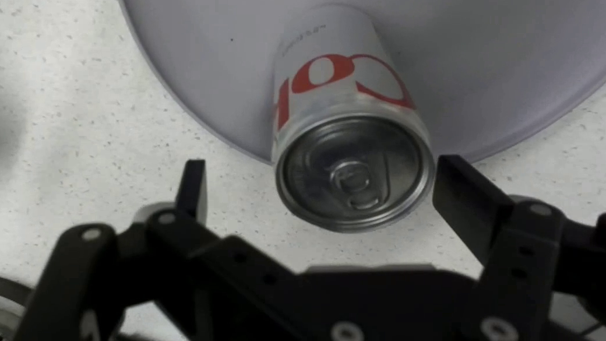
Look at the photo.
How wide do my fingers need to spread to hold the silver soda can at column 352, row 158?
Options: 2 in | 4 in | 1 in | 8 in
2 in
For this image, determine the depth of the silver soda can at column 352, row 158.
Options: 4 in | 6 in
6 in
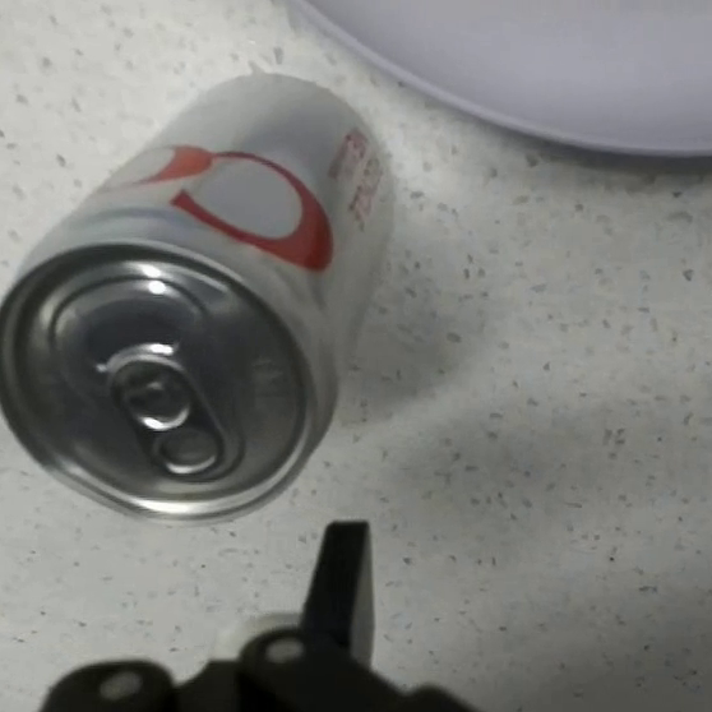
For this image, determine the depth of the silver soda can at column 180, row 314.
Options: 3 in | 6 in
6 in
